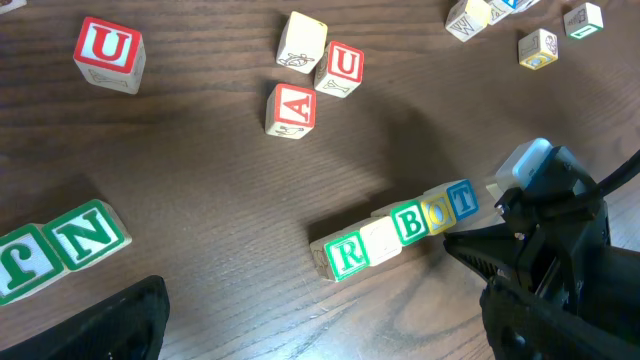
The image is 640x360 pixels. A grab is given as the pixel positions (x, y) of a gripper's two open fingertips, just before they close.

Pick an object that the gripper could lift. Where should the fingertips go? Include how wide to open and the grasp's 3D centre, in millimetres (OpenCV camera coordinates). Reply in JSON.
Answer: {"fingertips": [[527, 26], [535, 82]], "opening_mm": 75, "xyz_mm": [255, -154, 393]}

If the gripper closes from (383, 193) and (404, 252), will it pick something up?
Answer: Yes

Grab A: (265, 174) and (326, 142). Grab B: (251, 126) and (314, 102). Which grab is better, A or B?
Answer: B

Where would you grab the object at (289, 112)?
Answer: [[248, 115], [318, 129]]

